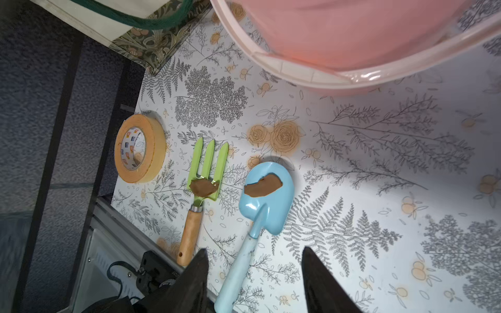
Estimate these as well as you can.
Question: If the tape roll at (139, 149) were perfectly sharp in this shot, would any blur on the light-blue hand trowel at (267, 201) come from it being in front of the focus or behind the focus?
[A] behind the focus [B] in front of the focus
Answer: [B]

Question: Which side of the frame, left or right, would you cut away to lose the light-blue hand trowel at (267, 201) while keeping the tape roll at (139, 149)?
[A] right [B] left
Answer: [A]

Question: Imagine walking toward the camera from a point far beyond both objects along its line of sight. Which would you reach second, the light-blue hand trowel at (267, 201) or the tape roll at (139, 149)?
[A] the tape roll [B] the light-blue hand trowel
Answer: [B]

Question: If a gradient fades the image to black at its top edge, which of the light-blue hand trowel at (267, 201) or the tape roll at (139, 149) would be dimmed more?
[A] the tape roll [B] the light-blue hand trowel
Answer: [A]

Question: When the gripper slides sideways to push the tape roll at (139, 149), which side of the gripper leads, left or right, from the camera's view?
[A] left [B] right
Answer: [A]

